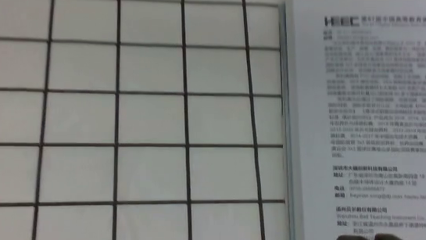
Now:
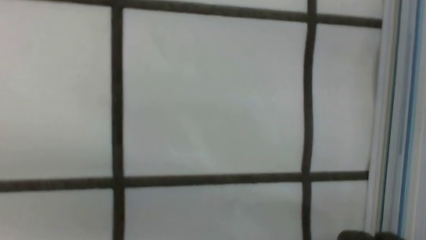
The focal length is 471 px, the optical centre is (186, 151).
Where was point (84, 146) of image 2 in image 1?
[175, 210]
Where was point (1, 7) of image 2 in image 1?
[145, 162]
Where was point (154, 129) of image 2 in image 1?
[203, 203]
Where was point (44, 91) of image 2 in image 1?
[160, 190]
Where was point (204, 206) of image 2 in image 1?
[227, 235]
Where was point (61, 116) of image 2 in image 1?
[166, 199]
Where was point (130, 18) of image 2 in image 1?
[191, 162]
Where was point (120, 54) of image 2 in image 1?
[188, 175]
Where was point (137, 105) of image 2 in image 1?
[195, 194]
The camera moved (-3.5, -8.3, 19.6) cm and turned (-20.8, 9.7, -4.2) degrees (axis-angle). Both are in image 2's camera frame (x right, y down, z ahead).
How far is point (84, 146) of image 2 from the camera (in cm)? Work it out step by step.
In image 1: (175, 210)
Lens distortion: small
With the camera's turn undone = (175, 210) rotated by (20.8, -9.7, 4.2) degrees = (94, 32)
Parallax in y = 32 - 146 = -114 px
Pixels from centre = 32 - 151 = -119 px
Depth = (focal length * move down - pixels from centre * move ahead) / parallax = (471 * (-8.3) - (-119) * 19.6) / (-114) = (-3909.3 - (-2332.4)) / (-114) = -1576.9 / (-114) = 13.8 cm
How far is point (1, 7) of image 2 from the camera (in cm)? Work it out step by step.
In image 1: (145, 162)
Lens distortion: small
With the camera's turn undone = (145, 162) rotated by (20.8, -9.7, 4.2) degrees = (63, -25)
Parallax in x = 63 - 1 = 62 px
Pixels from centre = 63 - 186 = -123 px
Depth = (focal length * move right - pixels from centre * move ahead) / parallax = (471 * (-3.5) - (-123) * 19.6) / 62 = (-1648.5 - (-2410.8)) / 62 = 762.3 / 62 = 12.3 cm
